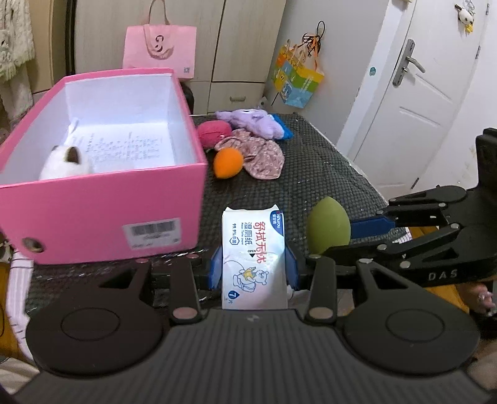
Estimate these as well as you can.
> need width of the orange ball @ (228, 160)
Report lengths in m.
0.040 m
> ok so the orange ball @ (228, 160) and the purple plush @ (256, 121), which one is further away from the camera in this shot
The purple plush
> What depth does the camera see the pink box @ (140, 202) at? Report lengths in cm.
15.9 cm
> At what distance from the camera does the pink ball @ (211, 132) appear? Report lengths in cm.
34.7 cm
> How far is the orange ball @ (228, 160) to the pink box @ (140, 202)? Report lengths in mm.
168 mm
